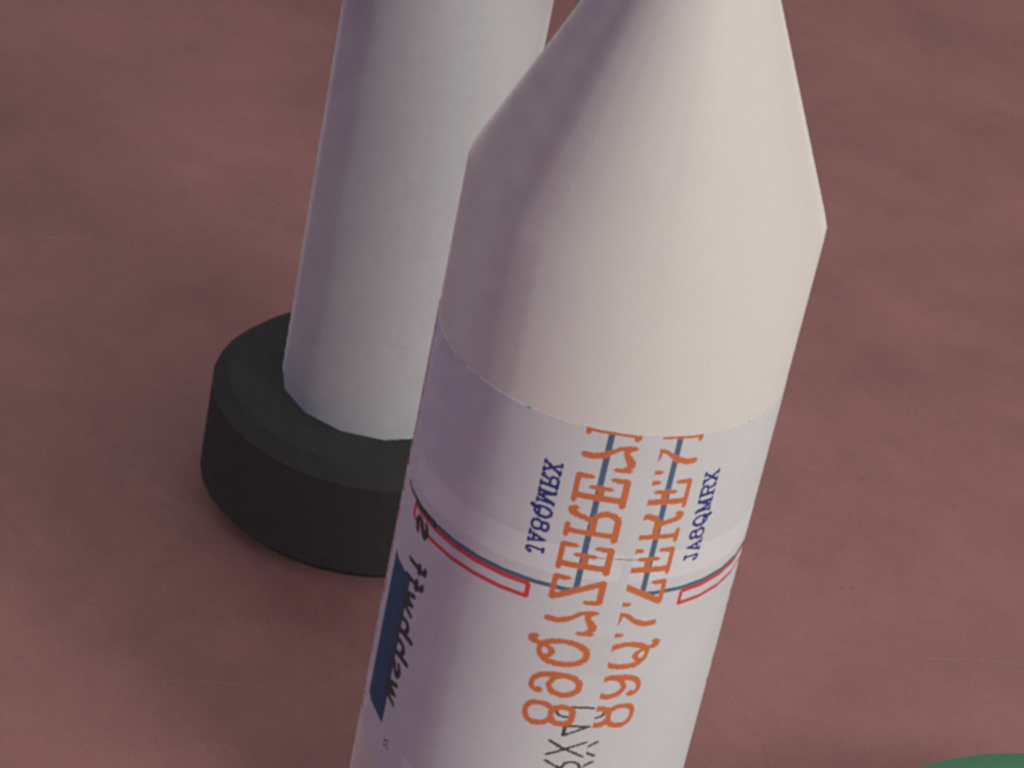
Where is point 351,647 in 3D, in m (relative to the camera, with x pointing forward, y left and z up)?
(0.804, 0.042, -0.068)

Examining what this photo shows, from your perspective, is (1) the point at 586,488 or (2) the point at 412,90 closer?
(1) the point at 586,488

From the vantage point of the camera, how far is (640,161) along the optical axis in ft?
2.00

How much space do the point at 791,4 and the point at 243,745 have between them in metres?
0.51

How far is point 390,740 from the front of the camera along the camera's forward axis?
2.290 ft

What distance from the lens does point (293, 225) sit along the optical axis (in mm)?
981

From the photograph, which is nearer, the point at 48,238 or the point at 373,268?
the point at 373,268

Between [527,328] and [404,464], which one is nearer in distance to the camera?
[527,328]

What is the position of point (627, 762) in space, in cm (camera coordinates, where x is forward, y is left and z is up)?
(68.6, -2.5, -8.4)

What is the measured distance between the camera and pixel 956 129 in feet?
3.68

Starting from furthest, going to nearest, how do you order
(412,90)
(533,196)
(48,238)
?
1. (48,238)
2. (412,90)
3. (533,196)

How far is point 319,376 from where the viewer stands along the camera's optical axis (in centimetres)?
82.1

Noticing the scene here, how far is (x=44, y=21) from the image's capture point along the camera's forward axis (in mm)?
1067

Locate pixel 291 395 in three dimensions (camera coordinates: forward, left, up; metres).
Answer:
(0.834, 0.059, -0.003)

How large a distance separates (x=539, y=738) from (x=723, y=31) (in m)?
0.17

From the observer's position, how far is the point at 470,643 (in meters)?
0.67

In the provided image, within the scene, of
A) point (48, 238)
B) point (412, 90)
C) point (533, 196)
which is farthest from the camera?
point (48, 238)

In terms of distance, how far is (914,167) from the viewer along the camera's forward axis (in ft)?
3.58

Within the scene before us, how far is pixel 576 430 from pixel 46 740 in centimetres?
18.9

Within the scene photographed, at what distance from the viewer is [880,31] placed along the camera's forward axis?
118.2 centimetres

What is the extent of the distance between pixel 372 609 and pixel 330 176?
4.54 inches

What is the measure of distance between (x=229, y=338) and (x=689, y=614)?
11.18 inches

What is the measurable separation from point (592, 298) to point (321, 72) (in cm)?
47.0
